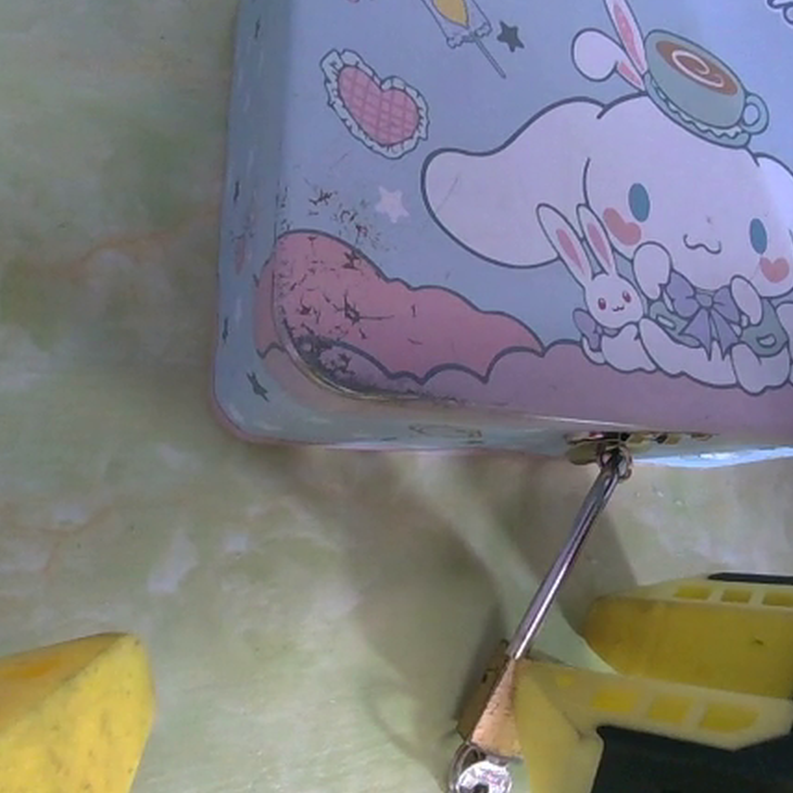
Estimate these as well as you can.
If I want the jaws centered on the pale blue cartoon tin near [619, 197] vertically in the wrist view, how far up or down do I go? Up 37 mm
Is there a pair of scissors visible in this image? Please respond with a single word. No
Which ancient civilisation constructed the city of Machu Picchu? Machu Picchu was constructed by the Inca civilisation.
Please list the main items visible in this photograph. Cartoon box, padlock, yellow gripper parts, marbled surface.
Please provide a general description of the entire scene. A pale blue box decorated with a white cartoon character rests on a greenish marbled surface. A brass-coloured padlock with a long shackle hangs from its front edge, and yellow gripper parts are visible near the bottom of the view. The printed design on the box is scratched and worn near one corner.
